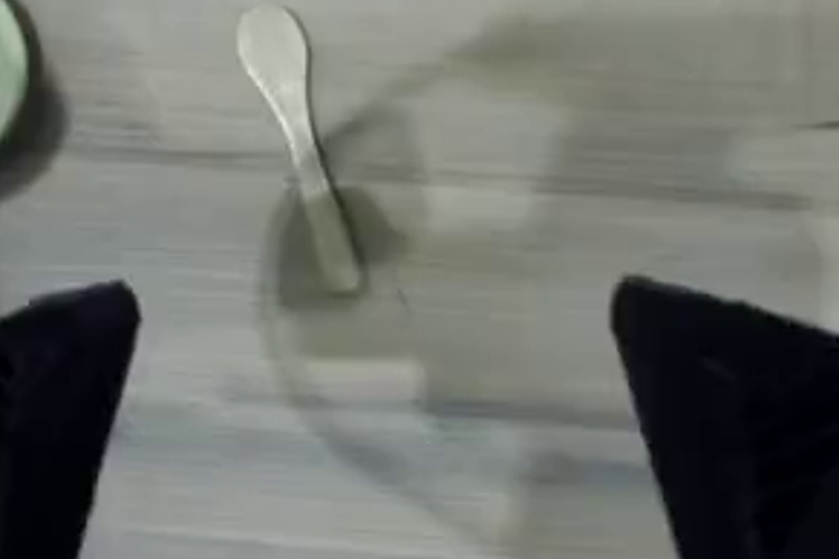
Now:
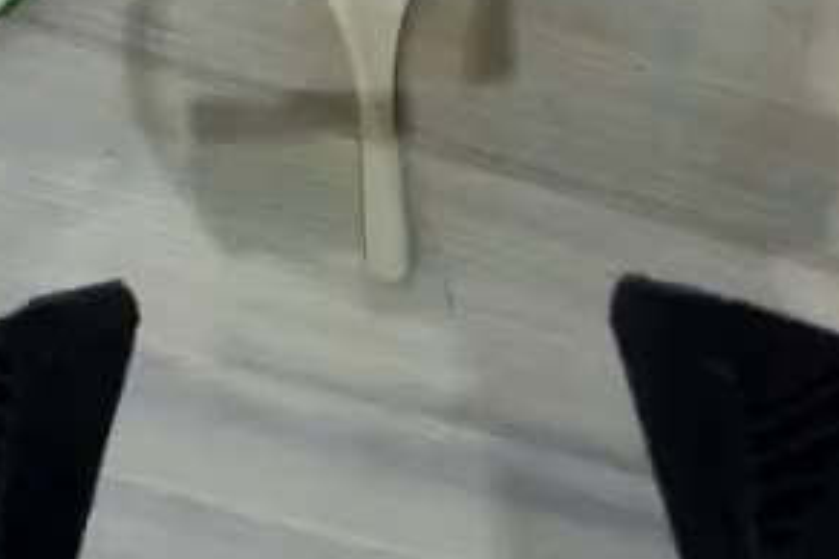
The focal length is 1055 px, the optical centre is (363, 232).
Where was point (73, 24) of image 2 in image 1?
[61, 140]
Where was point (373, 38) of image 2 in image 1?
[288, 97]
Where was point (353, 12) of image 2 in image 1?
[268, 81]
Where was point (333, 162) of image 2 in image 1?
[280, 203]
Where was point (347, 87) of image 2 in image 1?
[280, 141]
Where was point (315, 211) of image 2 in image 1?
[276, 248]
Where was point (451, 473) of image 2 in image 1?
[447, 463]
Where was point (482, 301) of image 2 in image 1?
[431, 295]
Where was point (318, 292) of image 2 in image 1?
[294, 318]
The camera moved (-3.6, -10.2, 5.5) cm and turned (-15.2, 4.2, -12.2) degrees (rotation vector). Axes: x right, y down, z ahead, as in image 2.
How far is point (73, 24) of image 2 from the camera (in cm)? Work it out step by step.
Match in image 1: (61, 140)
Lens distortion: small
Without the rotation = (61, 140) rotated by (15.2, -4.2, 12.2) degrees = (11, -239)
Shift in y = -239 - 24 = -263 px
Pixels from centre = -239 - 232 = -471 px
Depth = (focal length * move down - pixels from centre * move ahead) / shift = (1055 * (-10.2) - (-471) * 5.5) / (-263) = (-10761 - (-2590.5)) / (-263) = -8170.5 / (-263) = 31.1 cm
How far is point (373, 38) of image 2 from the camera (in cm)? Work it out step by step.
Match in image 1: (288, 97)
Lens distortion: small
Without the rotation = (288, 97) rotated by (15.2, -4.2, 12.2) degrees = (266, -228)
Shift in y = -228 - 38 = -266 px
Pixels from centre = -228 - 232 = -460 px
Depth = (focal length * move down - pixels from centre * move ahead) / shift = (1055 * (-10.2) - (-460) * 5.5) / (-266) = (-10761 - (-2530)) / (-266) = -8231 / (-266) = 30.9 cm
